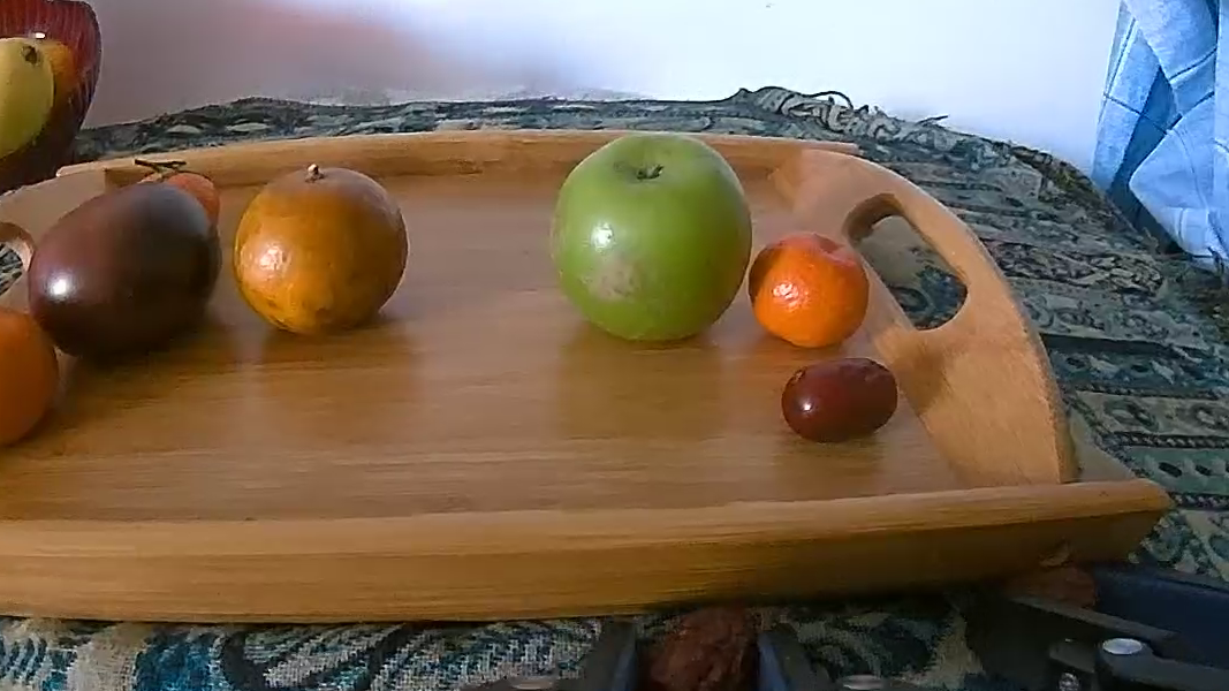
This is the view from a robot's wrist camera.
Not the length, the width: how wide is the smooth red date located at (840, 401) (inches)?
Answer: 0.8 inches.
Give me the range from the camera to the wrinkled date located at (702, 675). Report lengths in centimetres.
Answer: 14.3 centimetres.
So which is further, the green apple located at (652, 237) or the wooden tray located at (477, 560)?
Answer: The green apple.
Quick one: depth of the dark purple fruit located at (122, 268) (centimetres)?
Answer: 20.2 centimetres.
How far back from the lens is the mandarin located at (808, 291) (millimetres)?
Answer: 245 millimetres.
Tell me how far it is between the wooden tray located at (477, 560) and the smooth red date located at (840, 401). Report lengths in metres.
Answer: 0.102 metres.
